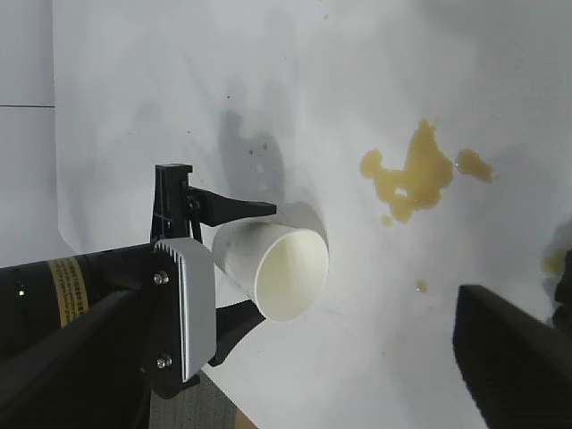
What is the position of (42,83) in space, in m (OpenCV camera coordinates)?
(-0.412, -0.202, 0.773)

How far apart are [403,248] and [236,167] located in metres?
0.186

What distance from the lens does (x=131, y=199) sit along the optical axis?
0.600 metres

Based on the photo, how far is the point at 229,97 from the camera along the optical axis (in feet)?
1.387

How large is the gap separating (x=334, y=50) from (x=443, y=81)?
89mm

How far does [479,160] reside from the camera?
26.4cm

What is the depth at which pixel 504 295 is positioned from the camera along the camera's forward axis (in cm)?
26.4

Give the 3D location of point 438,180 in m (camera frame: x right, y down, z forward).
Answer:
(0.092, -0.015, 0.283)

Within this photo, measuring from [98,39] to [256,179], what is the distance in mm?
352

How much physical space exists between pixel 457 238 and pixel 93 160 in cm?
56.1

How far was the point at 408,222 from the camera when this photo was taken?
0.302 m

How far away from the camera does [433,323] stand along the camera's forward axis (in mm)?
299

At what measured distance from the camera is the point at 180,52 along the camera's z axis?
47.3 centimetres

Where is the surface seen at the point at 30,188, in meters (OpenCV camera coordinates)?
(-0.459, -0.029, 0.822)

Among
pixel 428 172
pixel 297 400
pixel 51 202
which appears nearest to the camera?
pixel 428 172

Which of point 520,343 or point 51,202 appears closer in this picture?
point 520,343

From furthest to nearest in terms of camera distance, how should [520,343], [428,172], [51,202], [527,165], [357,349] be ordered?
1. [51,202]
2. [357,349]
3. [428,172]
4. [527,165]
5. [520,343]

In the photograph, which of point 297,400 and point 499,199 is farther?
point 297,400

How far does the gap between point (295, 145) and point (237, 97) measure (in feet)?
0.278

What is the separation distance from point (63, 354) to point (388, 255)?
0.256 m

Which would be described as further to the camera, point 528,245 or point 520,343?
point 528,245

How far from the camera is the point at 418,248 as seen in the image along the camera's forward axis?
29.9 centimetres

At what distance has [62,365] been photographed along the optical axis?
8.3 centimetres
